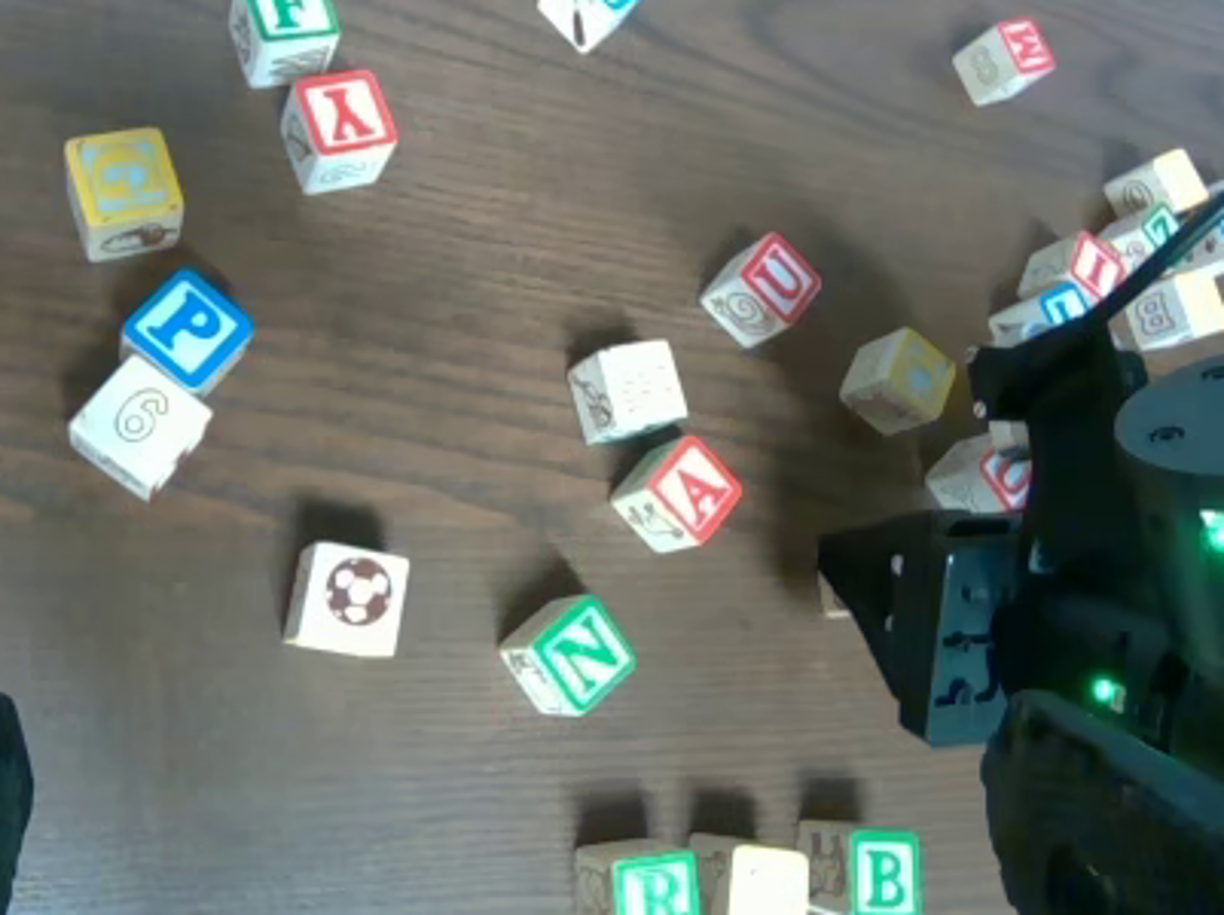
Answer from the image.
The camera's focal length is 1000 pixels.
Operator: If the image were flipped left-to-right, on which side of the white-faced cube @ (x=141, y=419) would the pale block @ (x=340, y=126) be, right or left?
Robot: left
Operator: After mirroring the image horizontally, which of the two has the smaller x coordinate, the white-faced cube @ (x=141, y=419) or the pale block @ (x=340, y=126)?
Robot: the pale block
